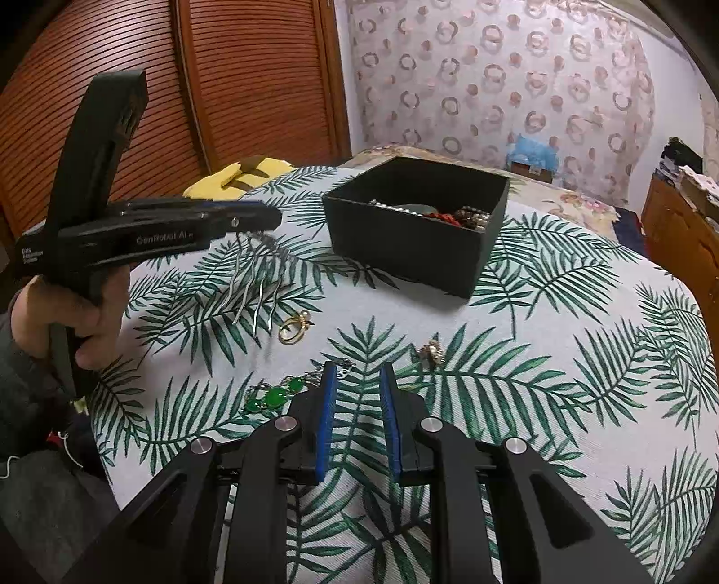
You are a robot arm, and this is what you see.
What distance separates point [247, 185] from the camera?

66 cm.

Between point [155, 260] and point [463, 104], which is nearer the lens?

Point [155, 260].

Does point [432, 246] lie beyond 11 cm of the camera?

Yes.

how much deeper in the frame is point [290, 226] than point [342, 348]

12 cm.

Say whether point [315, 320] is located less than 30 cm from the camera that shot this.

Yes.

